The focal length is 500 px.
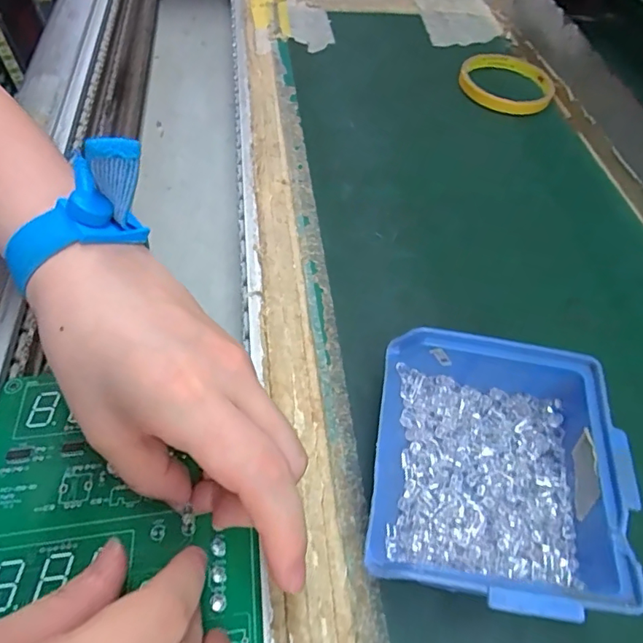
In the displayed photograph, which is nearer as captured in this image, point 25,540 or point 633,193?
point 25,540

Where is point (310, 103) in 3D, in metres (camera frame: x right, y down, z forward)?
(-0.009, -0.186, 0.413)

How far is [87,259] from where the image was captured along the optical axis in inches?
7.86

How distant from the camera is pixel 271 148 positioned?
1.210ft

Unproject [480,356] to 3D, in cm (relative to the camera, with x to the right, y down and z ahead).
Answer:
(7.4, 1.6, 23.1)

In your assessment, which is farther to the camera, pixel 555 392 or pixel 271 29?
pixel 271 29

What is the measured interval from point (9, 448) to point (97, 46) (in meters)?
0.39

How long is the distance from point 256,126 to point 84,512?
284 millimetres

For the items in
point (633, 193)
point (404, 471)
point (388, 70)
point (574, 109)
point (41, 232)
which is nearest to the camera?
point (41, 232)

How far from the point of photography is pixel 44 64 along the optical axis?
1.381ft

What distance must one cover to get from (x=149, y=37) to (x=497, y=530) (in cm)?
68.7

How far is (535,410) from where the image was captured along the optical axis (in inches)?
9.57

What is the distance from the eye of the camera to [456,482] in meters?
0.23

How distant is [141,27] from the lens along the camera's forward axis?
0.63 m

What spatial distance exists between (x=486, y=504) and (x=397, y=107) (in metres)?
0.32

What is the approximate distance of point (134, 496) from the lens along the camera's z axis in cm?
24.1

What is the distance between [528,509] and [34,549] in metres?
0.21

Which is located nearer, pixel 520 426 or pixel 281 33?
pixel 520 426

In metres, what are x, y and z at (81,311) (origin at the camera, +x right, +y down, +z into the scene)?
(-0.089, -0.004, 0.190)

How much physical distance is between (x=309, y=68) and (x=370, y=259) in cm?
23.7

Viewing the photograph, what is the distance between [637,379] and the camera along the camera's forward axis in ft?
0.90

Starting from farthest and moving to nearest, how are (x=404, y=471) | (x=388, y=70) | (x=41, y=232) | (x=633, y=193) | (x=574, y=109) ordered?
(x=388, y=70), (x=574, y=109), (x=633, y=193), (x=404, y=471), (x=41, y=232)

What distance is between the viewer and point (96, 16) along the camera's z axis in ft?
1.59
